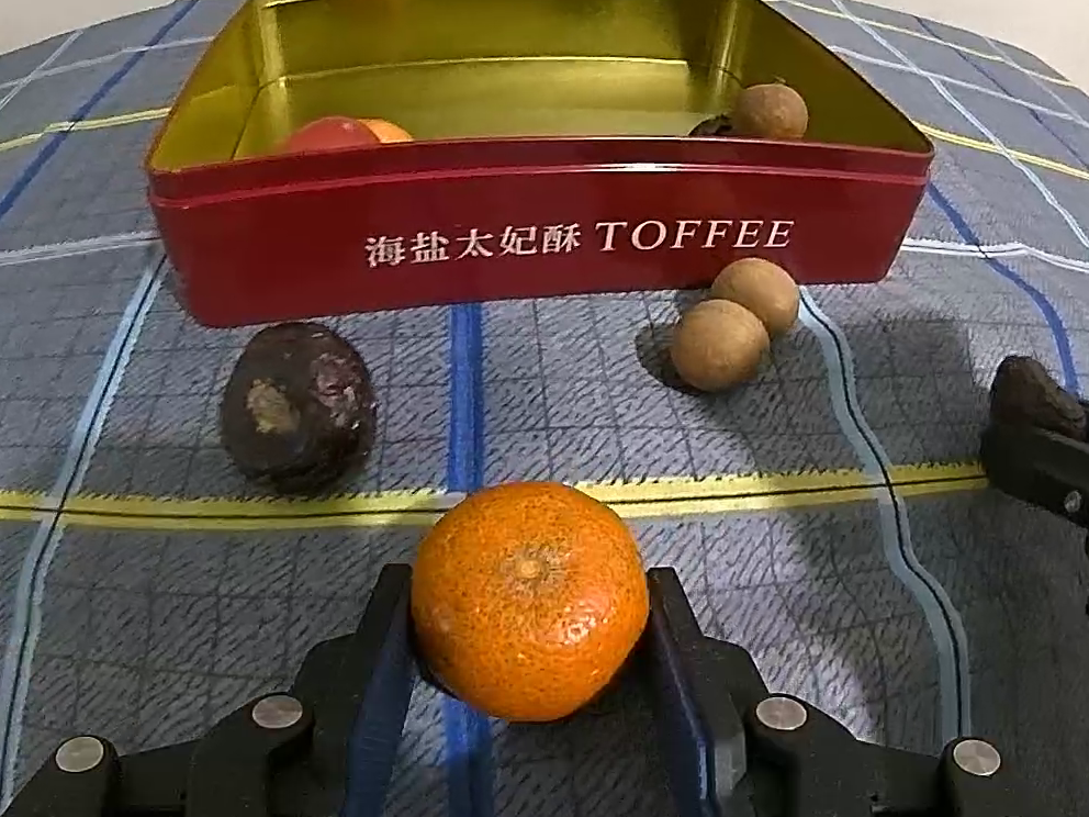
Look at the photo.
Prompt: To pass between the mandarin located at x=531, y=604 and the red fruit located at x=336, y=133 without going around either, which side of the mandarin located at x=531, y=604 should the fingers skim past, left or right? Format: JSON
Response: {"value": "left"}

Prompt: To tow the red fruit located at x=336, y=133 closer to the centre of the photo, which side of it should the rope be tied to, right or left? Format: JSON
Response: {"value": "right"}

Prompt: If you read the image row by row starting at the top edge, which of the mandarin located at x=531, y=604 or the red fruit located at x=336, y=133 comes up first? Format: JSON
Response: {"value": "the red fruit"}

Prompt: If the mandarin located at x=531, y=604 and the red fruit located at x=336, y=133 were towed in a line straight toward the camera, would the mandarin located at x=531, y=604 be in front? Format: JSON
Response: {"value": "yes"}

